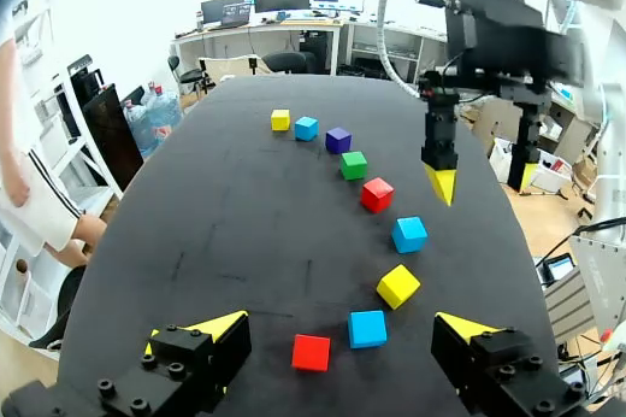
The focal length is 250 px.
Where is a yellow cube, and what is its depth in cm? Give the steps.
Pixel: (400, 286)
Edges: (386, 275), (408, 298)
Apparent size = √((408 - 386)² + (298 - 275)²) = 32 px
Real size ≈ 3.2 cm
Depth = focal length × real size / apparent size = 250 × 3.2 / 32 = 25.0 cm
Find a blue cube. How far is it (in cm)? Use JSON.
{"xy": [367, 328], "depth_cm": 21.6}
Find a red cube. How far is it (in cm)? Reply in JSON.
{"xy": [313, 351], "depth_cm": 20.0}
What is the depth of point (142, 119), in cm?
137.9
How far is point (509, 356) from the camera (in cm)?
5.7
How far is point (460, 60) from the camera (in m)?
0.14
